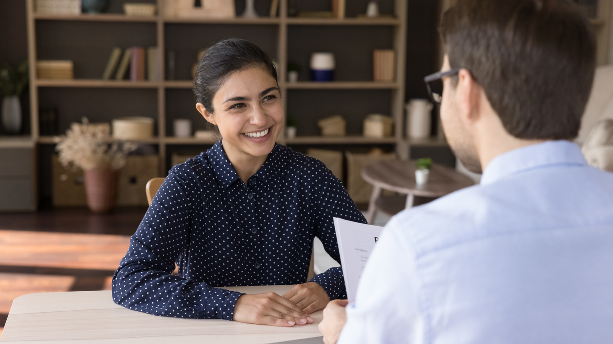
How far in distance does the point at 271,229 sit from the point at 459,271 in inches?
36.6

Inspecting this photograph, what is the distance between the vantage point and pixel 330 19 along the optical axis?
4.57 m

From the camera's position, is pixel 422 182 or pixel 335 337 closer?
pixel 335 337

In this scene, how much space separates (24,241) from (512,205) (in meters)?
3.67

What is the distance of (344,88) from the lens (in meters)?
4.93

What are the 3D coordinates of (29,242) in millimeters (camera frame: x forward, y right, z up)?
(3605, -1785, -456)

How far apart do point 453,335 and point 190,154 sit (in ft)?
13.9

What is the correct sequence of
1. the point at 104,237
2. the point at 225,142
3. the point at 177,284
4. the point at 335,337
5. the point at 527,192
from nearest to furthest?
the point at 527,192 < the point at 335,337 < the point at 177,284 < the point at 225,142 < the point at 104,237

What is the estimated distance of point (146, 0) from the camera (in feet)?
15.6

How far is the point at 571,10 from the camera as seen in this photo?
641mm

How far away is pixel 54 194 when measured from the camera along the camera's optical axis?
179 inches

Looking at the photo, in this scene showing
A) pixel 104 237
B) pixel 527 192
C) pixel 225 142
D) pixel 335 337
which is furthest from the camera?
pixel 104 237

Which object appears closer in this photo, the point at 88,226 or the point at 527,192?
the point at 527,192

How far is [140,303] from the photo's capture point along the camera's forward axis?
3.67ft

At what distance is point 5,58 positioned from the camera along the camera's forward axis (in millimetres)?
4680

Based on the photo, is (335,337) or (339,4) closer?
(335,337)

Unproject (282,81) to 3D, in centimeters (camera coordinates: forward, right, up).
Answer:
(463, -20, 75)

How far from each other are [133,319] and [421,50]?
444 cm

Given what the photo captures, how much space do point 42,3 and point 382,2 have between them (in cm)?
280

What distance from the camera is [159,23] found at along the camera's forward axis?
444 centimetres

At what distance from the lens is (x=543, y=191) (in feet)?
2.00

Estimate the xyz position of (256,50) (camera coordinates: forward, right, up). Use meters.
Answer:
(1.46, -0.13, 0.32)

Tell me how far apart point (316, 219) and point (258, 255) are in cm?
18
